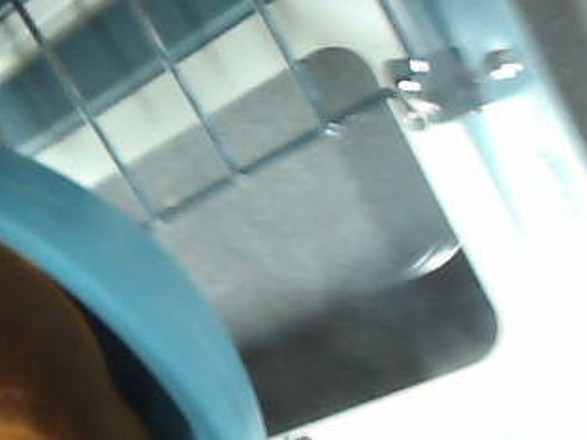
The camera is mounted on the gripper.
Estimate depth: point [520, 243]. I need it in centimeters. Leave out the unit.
21
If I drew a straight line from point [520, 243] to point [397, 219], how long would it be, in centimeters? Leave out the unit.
5
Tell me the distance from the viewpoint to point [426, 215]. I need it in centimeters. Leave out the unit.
25
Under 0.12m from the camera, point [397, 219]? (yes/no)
no
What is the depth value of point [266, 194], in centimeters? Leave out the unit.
26
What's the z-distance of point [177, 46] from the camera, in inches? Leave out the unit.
10
